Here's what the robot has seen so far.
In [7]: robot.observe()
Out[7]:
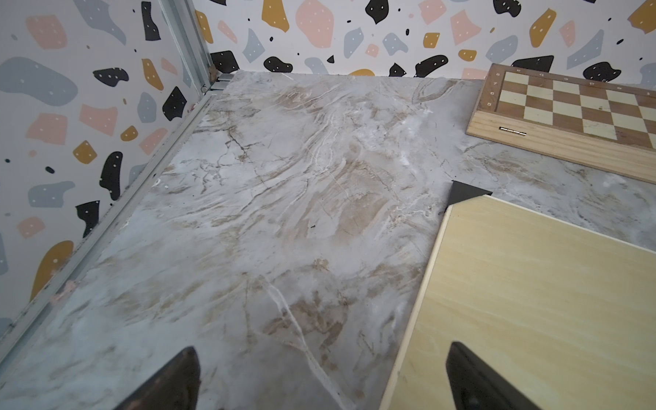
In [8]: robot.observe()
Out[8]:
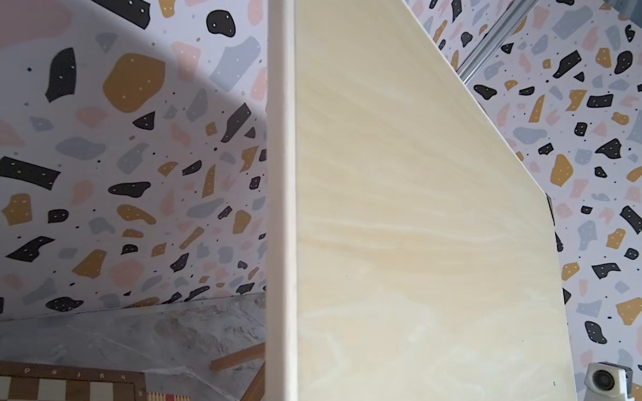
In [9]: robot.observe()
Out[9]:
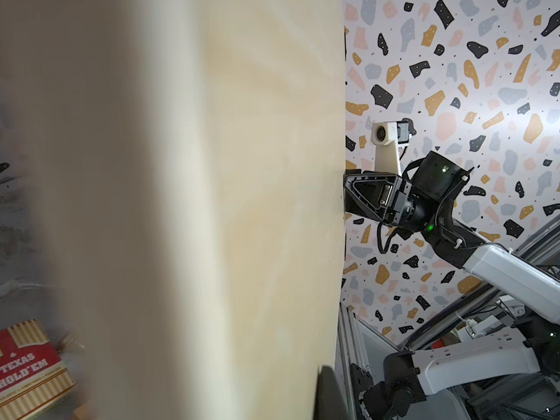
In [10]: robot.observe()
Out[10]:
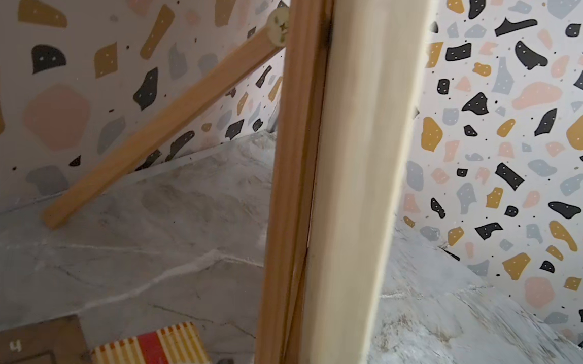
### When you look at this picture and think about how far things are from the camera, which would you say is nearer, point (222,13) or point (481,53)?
Point (222,13)

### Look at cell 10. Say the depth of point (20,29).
Approximately 21.6 centimeters

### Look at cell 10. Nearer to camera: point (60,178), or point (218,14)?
Point (60,178)

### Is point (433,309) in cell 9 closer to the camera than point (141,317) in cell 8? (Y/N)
N

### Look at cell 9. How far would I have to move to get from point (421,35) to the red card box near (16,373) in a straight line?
Approximately 83.9 centimeters

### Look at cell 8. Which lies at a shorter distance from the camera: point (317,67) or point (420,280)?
Point (317,67)

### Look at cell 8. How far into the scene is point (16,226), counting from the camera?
Approximately 38.9 centimeters

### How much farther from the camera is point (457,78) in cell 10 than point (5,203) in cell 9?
20.4 centimeters

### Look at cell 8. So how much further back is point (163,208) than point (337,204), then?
Approximately 41.7 centimeters

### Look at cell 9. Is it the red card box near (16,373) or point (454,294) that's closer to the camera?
The red card box near (16,373)

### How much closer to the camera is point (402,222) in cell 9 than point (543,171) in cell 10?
15.8 centimeters

